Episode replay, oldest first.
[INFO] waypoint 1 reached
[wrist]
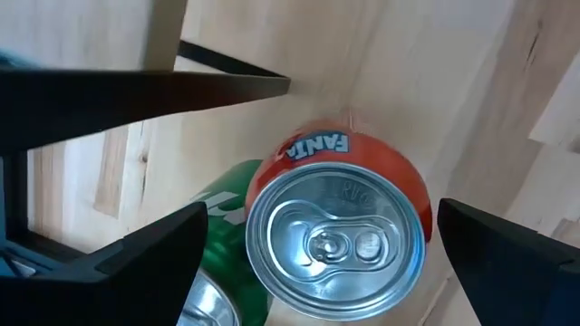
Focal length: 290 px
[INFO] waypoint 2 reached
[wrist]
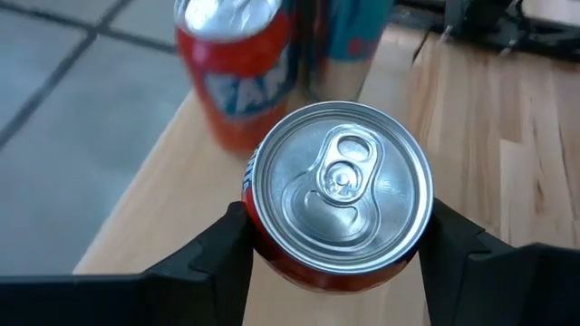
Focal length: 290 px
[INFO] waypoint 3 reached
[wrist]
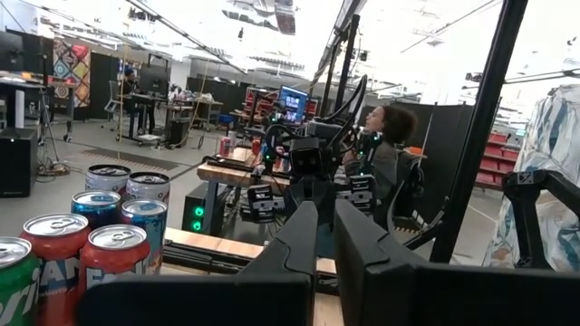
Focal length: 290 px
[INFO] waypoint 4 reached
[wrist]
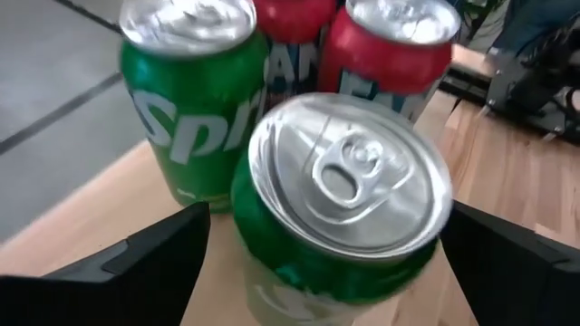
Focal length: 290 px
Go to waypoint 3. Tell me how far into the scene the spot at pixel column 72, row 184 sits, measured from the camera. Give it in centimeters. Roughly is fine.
approx. 306cm
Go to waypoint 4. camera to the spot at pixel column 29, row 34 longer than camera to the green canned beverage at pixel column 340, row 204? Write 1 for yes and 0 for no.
1
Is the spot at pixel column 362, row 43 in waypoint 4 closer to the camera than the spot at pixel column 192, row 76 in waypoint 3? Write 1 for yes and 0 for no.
1
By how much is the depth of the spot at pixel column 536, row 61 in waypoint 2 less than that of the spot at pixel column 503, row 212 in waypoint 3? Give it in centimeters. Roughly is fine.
229cm
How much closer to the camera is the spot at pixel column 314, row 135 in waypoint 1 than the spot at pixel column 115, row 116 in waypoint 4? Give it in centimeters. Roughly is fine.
138cm
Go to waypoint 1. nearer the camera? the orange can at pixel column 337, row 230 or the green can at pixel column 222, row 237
the orange can
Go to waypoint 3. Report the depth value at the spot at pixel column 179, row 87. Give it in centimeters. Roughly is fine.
approx. 525cm
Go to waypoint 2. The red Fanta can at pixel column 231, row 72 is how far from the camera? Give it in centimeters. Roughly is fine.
approx. 16cm
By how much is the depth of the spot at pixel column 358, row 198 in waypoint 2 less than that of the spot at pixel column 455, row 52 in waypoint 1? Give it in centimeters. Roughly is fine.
9cm
